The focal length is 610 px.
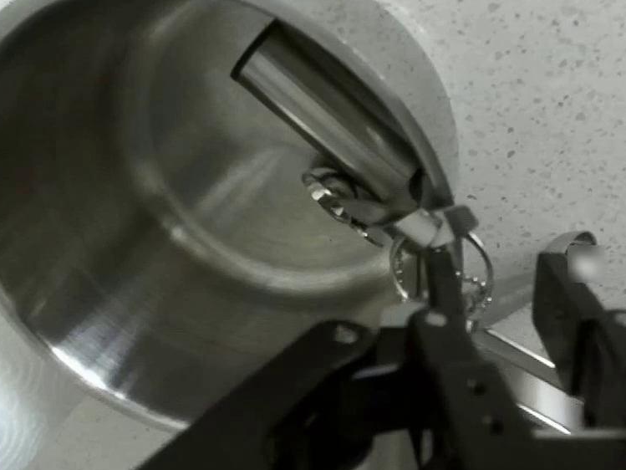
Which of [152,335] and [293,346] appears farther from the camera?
[152,335]

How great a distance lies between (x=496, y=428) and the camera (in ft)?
0.282

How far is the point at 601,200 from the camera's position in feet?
0.859

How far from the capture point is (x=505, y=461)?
78 mm

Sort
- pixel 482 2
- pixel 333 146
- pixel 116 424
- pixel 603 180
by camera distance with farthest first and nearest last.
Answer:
pixel 116 424, pixel 603 180, pixel 482 2, pixel 333 146

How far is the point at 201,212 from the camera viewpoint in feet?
1.001

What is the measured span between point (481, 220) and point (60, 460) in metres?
0.351

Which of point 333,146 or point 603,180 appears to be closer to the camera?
point 333,146

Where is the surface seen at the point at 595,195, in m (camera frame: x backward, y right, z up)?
(-0.261, 0.126, 0.018)

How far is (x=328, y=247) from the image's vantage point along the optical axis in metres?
0.303

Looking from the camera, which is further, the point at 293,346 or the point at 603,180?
the point at 603,180

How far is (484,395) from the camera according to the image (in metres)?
0.093

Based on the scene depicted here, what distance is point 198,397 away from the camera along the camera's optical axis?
26.0 centimetres

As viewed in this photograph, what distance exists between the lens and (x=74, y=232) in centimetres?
26.8

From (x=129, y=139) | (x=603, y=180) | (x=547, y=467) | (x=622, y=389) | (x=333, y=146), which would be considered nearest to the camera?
(x=547, y=467)

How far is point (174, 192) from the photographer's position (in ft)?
0.986

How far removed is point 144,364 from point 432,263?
0.505ft

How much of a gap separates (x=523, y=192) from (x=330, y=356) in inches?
7.34

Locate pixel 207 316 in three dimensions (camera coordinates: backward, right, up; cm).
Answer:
(-29.1, -4.8, -3.8)

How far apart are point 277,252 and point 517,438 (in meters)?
0.230

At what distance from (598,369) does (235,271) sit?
0.210 m

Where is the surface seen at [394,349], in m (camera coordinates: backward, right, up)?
(-0.124, 0.017, -0.023)

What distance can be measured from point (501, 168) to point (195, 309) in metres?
0.154
